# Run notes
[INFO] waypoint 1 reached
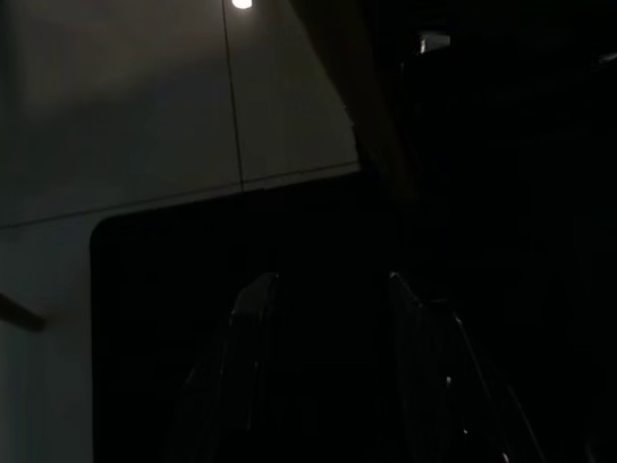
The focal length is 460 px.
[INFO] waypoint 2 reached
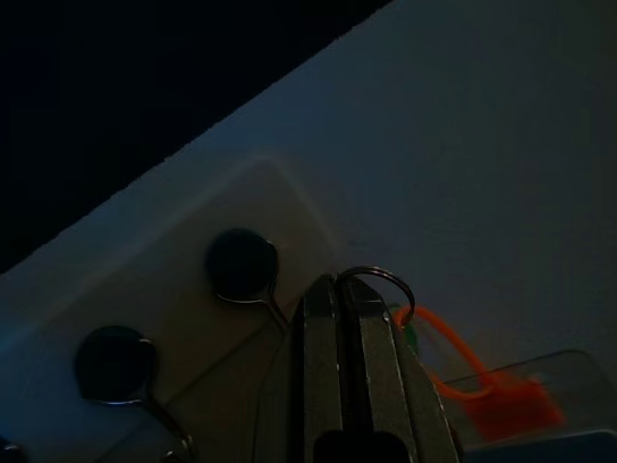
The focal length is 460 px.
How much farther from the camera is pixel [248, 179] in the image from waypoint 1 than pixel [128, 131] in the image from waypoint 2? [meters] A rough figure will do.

0.61

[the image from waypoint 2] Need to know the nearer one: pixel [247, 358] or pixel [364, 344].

pixel [364, 344]

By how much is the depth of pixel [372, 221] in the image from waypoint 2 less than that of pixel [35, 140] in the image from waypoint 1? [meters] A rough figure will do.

0.68

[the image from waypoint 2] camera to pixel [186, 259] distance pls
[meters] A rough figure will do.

0.12

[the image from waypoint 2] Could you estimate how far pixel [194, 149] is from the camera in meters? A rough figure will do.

0.12

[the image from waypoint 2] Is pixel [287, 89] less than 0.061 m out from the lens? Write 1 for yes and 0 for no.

0

